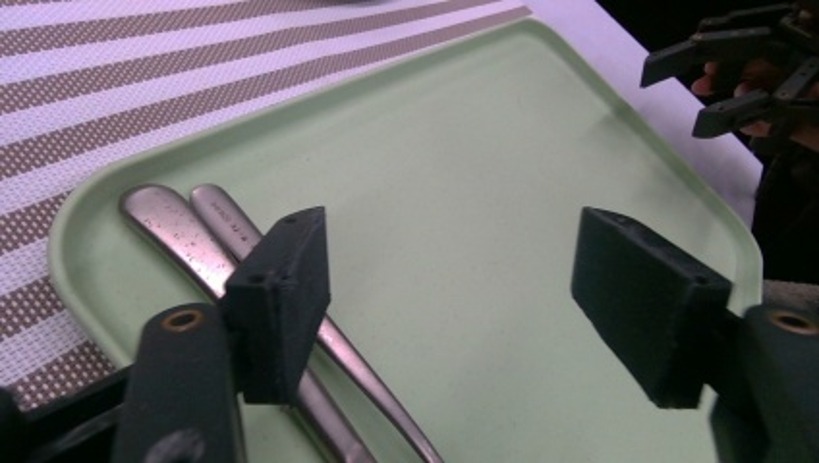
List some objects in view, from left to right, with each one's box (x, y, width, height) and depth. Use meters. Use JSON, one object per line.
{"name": "striped placemat", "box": [0, 0, 529, 407], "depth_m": 0.152}
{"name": "green tray", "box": [48, 19, 713, 444], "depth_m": 0.215}
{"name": "silver metal utensil", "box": [120, 185, 255, 278], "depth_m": 0.135}
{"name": "silver metal utensil", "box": [189, 183, 253, 280], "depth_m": 0.143}

